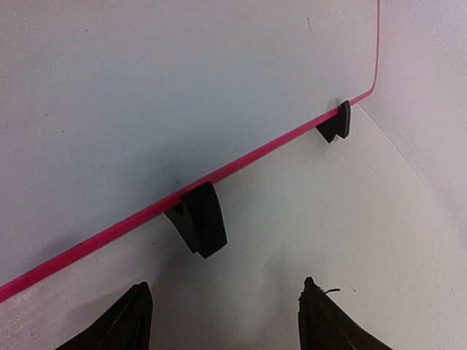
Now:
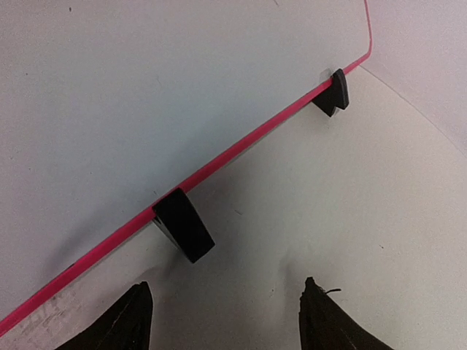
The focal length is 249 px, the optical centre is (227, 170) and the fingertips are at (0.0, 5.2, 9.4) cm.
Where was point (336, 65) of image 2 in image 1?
[343, 96]
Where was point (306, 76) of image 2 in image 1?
[316, 102]
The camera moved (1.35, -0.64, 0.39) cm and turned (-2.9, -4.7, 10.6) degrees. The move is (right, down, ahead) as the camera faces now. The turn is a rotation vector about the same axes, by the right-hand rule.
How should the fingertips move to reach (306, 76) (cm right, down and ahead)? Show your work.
In image 1: (316, 102)
Lens distortion: noticeable, but triangulation still works here
Without the rotation = (316, 102) rotated by (2.9, 4.7, -10.6) degrees = (325, 68)
Shift in x = 325 − 306 = 19 px
Pixels from centre = 325 − 227 = 98 px
Depth = (focal length × move right − pixels from centre × move ahead) ÷ shift = (249 × 1.35 − 98 × 0.39) ÷ 19 = (336.15 − 38.22) ÷ 19 = 297.93 ÷ 19 = 15.7 cm
Right of the camera ≈ 5.5 cm
Down from the camera ≈ -6.4 cm
From the fingertips = (right, down, depth) − fingertips = (5.5, -6.4, 15.7) − (0.0, 5.2, 9.4) = (5.5, -11.6, 6.3) cm
Would closing now pinch that exact spot? no
